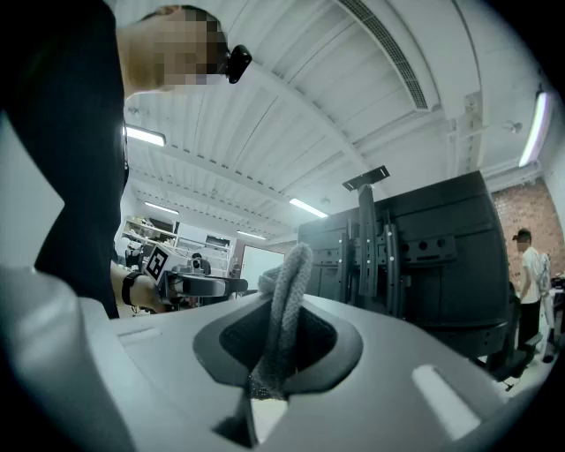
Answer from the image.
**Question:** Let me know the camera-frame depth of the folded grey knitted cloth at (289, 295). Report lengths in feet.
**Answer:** The z-distance from the camera to the folded grey knitted cloth at (289, 295) is 0.3 feet.

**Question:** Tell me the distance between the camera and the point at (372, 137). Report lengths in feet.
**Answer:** Along the camera's viewing axis, the point at (372, 137) is 4.3 feet out.

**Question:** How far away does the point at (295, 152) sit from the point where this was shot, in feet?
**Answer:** The range from the camera to the point at (295, 152) is 5.9 feet.

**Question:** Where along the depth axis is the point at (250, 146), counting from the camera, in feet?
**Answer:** The camera sees the point at (250, 146) at a depth of 5.8 feet.

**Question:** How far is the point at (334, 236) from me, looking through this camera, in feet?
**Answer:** The z-distance from the camera to the point at (334, 236) is 2.6 feet.

